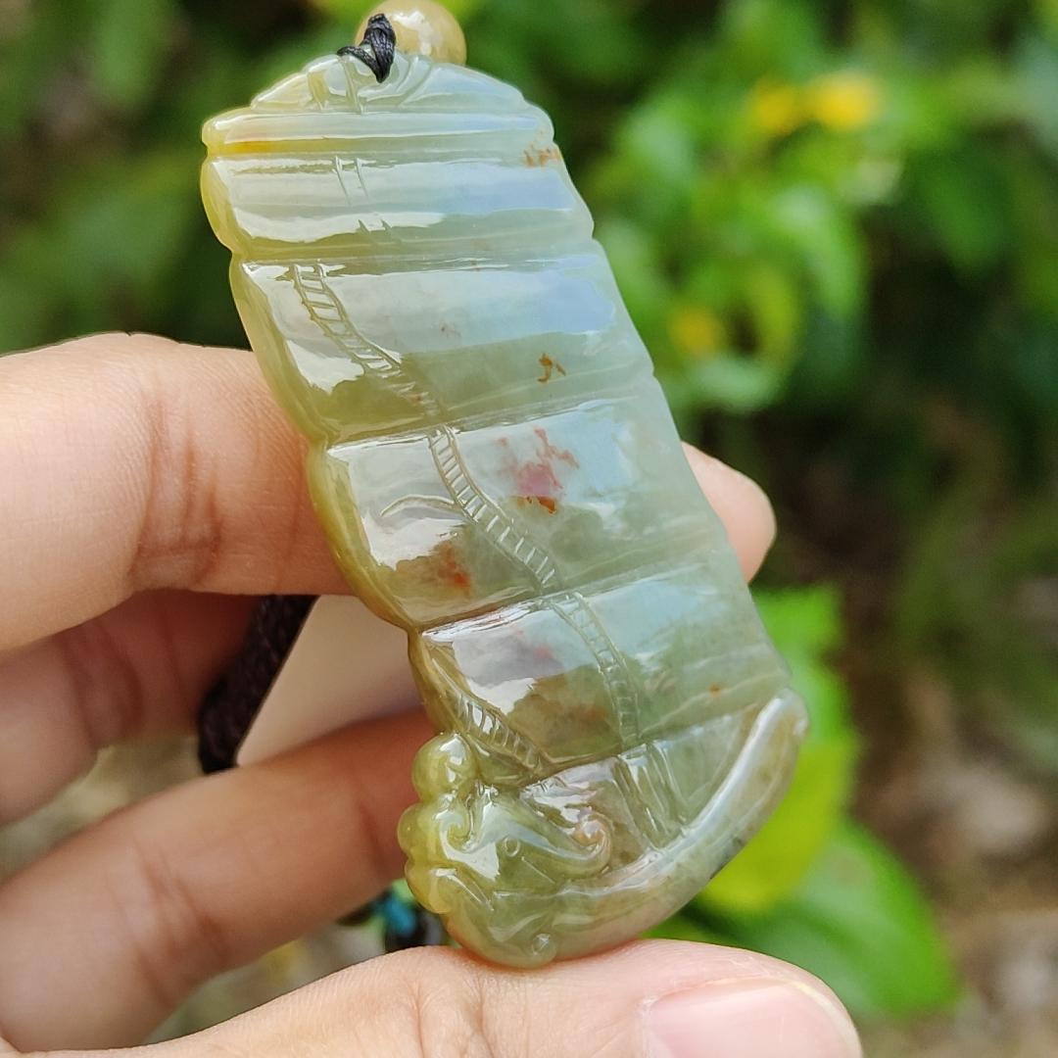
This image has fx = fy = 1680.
Estimate the actual length of the jade pendant at (502, 502).
A) 64 mm
B) 96 mm
Answer:
A
How wide is the jade pendant at (502, 502), for grasping purposes?
A) 11 mm
B) 24 mm
Answer:
B
what depth is the jade pendant at (502, 502) at
A) 165 mm
B) 117 mm
Answer:
B
